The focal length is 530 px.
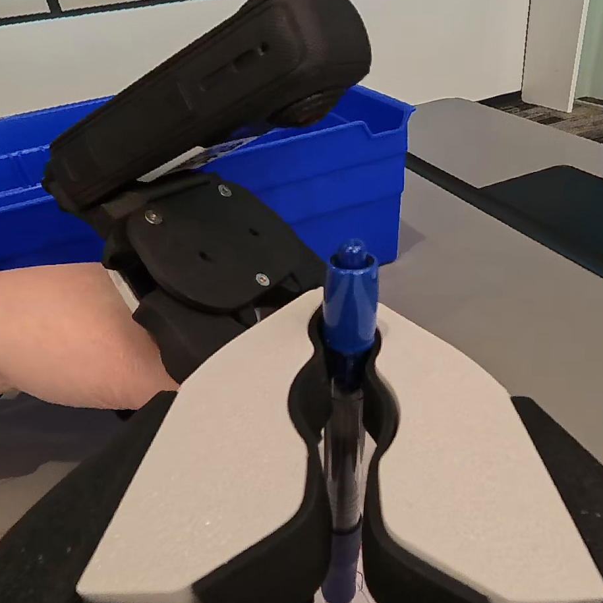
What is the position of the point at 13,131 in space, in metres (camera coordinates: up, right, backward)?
(0.123, -0.213, -0.437)

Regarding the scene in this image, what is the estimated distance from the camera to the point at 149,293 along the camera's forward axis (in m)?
0.185

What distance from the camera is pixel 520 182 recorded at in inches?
18.27

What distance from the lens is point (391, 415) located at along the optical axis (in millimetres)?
88

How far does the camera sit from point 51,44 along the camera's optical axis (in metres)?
2.488

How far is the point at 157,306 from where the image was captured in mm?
173

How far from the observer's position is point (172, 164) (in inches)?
7.18

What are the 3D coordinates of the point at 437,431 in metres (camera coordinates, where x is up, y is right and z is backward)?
(-0.022, 0.023, -0.083)

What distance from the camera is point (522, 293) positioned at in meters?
0.322

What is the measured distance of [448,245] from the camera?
38.7 centimetres

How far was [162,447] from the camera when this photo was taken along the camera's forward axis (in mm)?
83
